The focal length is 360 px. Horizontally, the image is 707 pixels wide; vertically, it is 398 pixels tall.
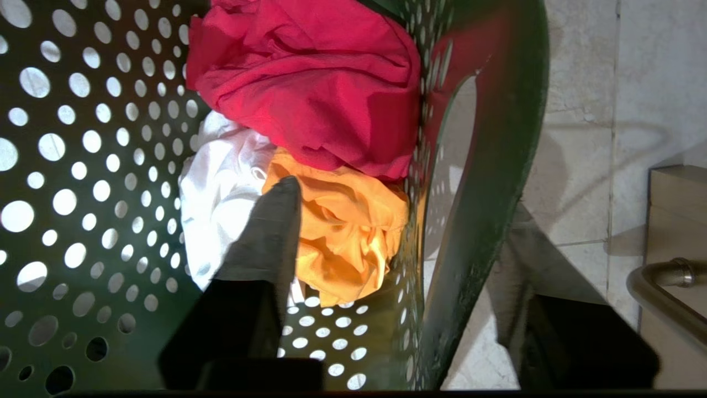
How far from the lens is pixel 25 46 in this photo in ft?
0.49

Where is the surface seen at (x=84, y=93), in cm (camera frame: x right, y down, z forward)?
(-13.4, -5.2, 17.4)

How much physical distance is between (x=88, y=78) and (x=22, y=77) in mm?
28

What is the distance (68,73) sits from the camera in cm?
16.6

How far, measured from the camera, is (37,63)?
0.504 feet

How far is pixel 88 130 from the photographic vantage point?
0.587ft

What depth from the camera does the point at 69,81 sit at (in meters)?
0.17

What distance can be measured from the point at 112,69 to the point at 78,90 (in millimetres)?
24

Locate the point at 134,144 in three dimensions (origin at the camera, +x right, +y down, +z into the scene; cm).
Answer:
(-12.8, -3.2, 20.6)

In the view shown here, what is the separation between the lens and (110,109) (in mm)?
189

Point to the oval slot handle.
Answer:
(458, 143)

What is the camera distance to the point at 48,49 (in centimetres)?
15.7

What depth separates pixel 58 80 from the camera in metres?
0.16
